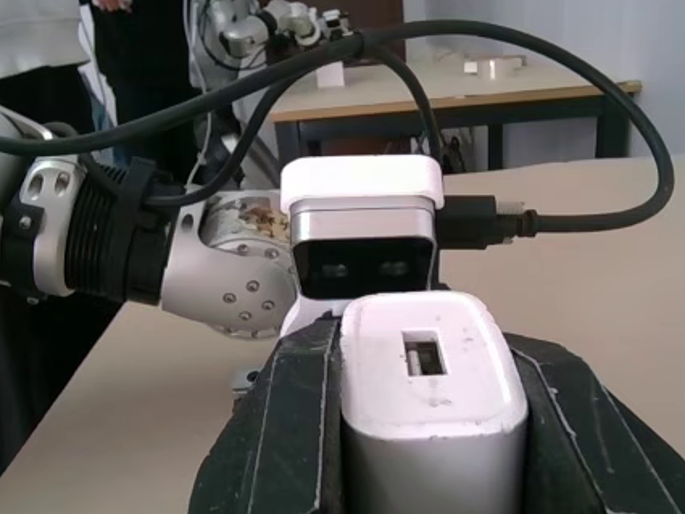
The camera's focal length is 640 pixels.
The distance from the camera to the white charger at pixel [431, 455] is 7.0 cm.
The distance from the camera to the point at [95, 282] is 27.9 cm.
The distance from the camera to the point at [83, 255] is 27.0 cm.
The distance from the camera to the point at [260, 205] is 29.4 cm.
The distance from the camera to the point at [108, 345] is 37.9 cm.
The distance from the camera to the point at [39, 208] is 26.1 cm.
